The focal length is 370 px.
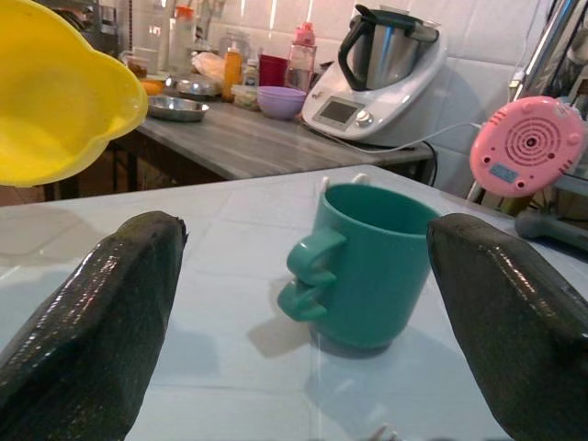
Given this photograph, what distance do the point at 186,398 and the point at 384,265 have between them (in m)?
0.12

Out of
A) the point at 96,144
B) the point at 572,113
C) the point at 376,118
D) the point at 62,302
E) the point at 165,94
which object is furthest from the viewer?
the point at 165,94

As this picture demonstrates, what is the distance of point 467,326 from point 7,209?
36.3 cm

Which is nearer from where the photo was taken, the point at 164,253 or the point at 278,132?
the point at 164,253

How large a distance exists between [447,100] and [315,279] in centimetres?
97.9

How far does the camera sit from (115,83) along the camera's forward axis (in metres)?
0.22

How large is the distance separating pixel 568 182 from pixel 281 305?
0.53 meters

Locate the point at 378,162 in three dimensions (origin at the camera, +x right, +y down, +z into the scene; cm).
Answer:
(17.8, -11.0, 78.7)

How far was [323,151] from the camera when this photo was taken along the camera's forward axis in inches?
30.92

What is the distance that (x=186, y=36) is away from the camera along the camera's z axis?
4.221ft

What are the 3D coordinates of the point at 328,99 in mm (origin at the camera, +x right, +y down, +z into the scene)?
(85, -290, 947)

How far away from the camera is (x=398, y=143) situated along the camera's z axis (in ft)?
2.91

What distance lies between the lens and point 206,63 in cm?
121.7

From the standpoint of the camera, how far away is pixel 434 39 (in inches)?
33.34

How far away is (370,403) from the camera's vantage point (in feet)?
0.65

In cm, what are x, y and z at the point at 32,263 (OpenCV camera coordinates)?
(-18.0, 3.4, 25.4)

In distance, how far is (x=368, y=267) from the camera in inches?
7.95

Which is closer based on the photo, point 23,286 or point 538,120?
point 23,286

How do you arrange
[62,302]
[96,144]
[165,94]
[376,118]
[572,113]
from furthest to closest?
[165,94] > [376,118] > [572,113] > [96,144] > [62,302]

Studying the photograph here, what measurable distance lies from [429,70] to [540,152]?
39.3 centimetres

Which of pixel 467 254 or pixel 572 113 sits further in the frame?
pixel 572 113

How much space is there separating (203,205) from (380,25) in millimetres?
662

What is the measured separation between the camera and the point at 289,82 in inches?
43.80
